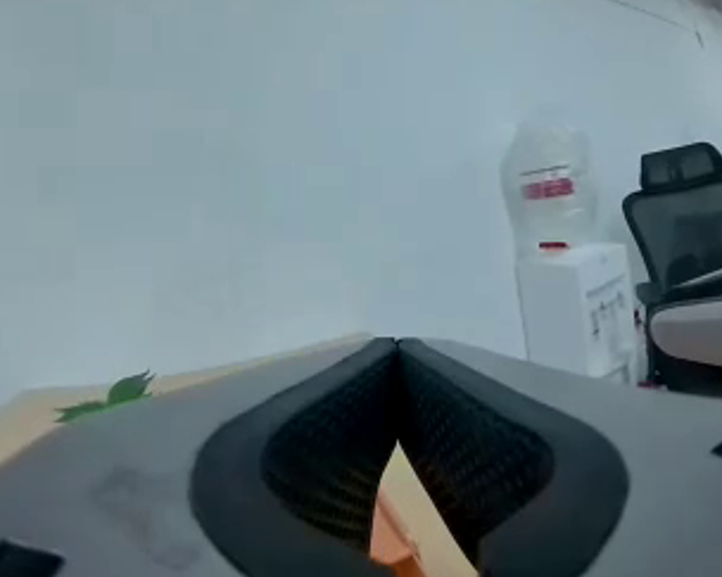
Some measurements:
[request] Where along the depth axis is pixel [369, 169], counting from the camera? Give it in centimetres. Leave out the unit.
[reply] 103.1
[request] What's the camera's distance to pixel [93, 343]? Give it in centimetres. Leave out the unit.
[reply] 86.6
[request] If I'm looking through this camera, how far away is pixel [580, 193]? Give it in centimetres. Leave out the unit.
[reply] 101.0
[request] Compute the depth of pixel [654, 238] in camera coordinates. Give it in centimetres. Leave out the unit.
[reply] 109.7
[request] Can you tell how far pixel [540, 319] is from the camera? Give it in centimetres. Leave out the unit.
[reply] 121.5
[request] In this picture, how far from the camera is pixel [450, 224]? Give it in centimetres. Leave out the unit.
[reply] 115.0
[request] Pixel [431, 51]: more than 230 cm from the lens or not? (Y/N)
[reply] N
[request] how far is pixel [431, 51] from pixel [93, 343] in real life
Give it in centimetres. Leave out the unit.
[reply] 137.5
